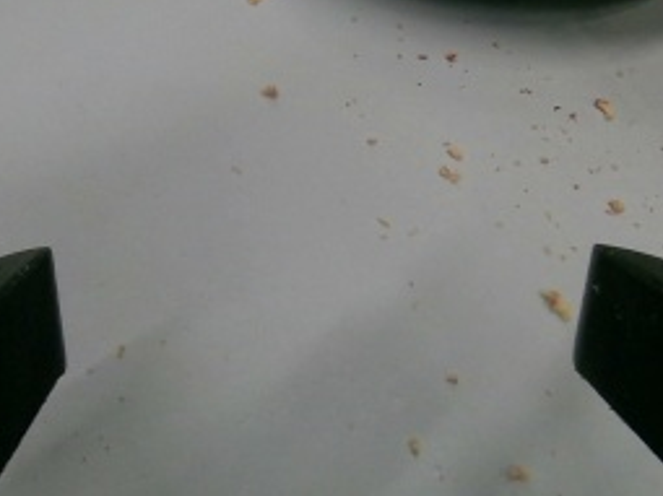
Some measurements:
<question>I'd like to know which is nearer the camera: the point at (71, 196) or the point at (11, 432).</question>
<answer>point at (11, 432)</answer>
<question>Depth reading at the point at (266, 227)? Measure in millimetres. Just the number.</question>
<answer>136</answer>
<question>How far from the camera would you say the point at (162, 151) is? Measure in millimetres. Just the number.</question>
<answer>142</answer>
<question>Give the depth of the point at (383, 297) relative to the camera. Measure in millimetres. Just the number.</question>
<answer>132</answer>
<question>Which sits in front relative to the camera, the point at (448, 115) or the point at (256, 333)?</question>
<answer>point at (256, 333)</answer>
